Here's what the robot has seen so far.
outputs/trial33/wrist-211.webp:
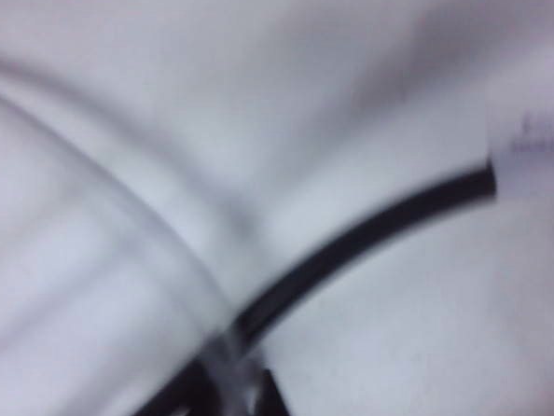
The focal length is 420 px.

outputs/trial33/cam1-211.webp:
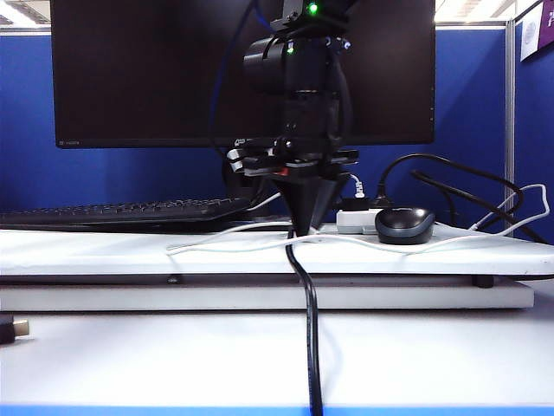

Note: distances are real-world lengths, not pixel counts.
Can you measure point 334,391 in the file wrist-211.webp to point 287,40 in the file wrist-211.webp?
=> 88 mm
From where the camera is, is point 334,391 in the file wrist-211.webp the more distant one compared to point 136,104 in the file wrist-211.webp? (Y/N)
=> Y
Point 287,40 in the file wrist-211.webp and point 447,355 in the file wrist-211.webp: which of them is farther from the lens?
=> point 447,355 in the file wrist-211.webp
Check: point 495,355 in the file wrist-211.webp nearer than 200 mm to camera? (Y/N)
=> Y
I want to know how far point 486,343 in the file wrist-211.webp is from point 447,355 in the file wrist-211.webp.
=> 11 mm
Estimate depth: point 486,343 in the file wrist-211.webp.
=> 113 mm
